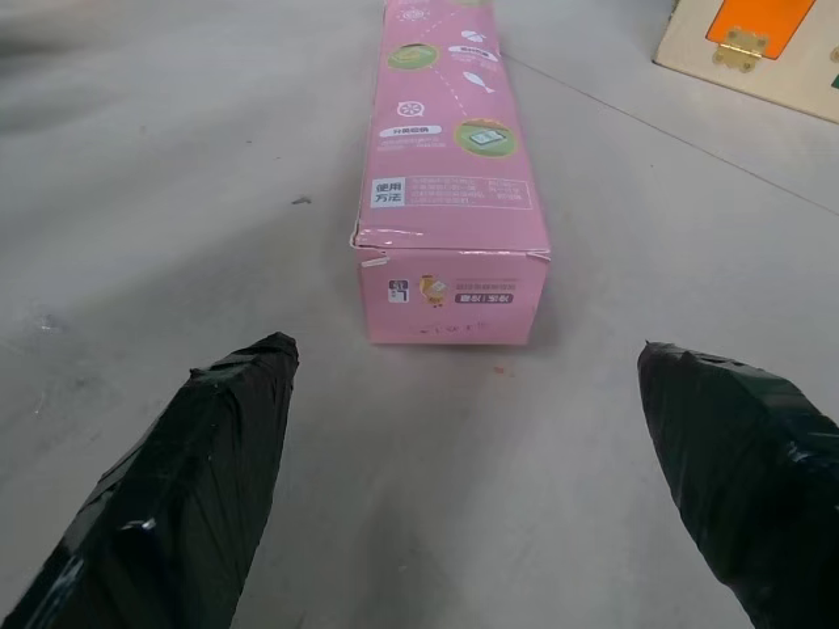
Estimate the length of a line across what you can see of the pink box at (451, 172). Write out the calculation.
Physical span: about 5.2 cm
Endpoints: (366, 172), (531, 172)
Span in the image = 531 - 366 = 165 px
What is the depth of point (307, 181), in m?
0.226
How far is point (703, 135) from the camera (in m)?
0.285
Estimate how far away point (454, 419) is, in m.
0.153
